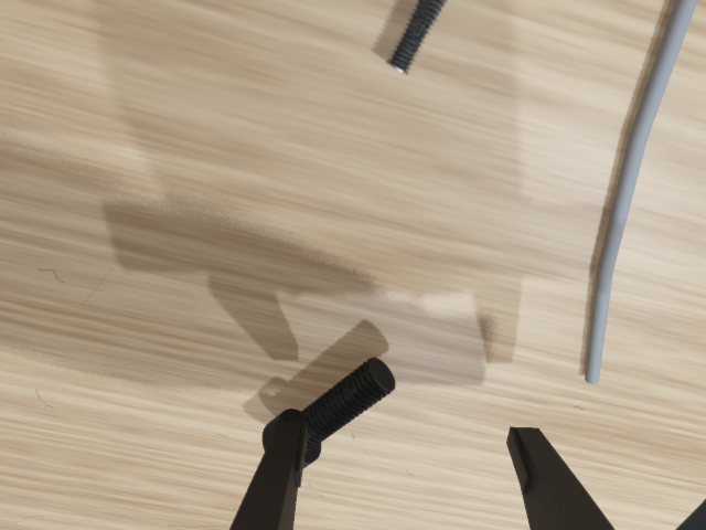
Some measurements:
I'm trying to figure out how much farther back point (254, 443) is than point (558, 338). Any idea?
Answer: Approximately 1.0 inches.
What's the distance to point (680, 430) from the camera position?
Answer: Approximately 6.2 inches.
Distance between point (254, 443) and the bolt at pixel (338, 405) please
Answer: Approximately 1.9 inches.
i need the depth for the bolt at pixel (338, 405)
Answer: Approximately 5.4 inches.
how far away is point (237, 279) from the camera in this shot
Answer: Approximately 5.3 inches.
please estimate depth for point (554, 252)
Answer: Approximately 5.0 inches.
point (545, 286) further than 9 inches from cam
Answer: No.
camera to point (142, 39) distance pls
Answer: Approximately 4.1 inches.
